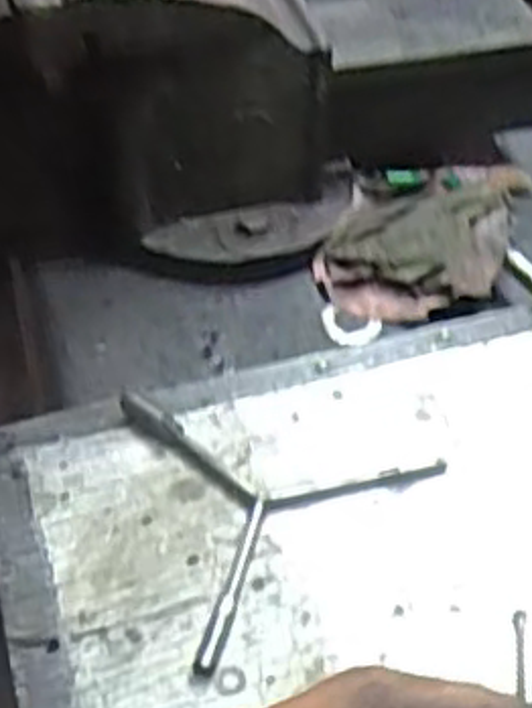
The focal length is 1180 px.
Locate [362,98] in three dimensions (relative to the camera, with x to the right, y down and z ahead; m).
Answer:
(0.080, -0.212, 0.967)

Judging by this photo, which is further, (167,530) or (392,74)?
(392,74)

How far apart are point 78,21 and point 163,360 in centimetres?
26.9

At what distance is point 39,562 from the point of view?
2.497 ft

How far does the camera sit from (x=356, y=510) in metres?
0.787

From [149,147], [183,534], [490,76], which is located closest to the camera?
[183,534]

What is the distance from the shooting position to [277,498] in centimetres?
79.3

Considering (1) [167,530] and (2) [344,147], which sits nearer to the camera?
(1) [167,530]

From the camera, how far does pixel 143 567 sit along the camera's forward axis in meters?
0.759

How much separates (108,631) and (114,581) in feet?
0.123

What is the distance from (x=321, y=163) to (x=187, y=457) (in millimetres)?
303

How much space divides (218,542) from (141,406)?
122 millimetres

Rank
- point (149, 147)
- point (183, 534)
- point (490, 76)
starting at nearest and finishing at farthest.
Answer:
1. point (183, 534)
2. point (149, 147)
3. point (490, 76)

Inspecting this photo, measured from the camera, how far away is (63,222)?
3.151ft

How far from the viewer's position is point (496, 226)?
0.957 meters

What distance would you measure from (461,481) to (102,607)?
0.840ft

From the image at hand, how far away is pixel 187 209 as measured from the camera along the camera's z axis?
97.5 cm

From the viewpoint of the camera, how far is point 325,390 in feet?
2.838

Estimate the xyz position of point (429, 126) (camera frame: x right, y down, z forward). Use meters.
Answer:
(0.142, -0.198, 1.011)

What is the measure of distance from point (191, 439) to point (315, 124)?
0.292 meters

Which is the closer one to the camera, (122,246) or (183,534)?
(183,534)

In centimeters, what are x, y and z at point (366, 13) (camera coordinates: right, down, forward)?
(8.6, -29.1, 99.4)

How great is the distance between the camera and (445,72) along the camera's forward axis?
3.233 feet
